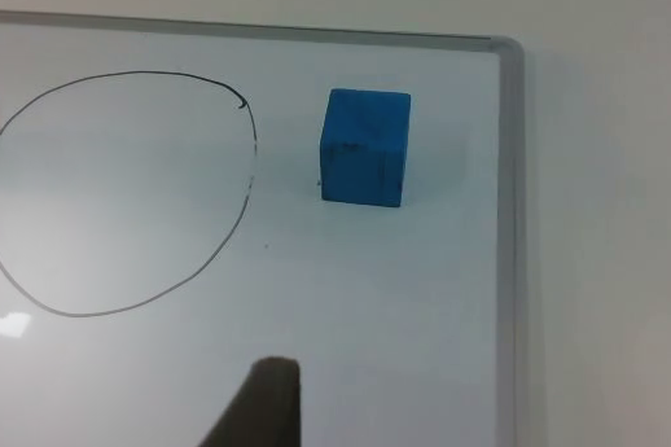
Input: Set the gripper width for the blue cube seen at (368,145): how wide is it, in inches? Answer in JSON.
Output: {"value_in": 1.9}
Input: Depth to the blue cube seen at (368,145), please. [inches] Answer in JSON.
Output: {"value_in": 17.4}
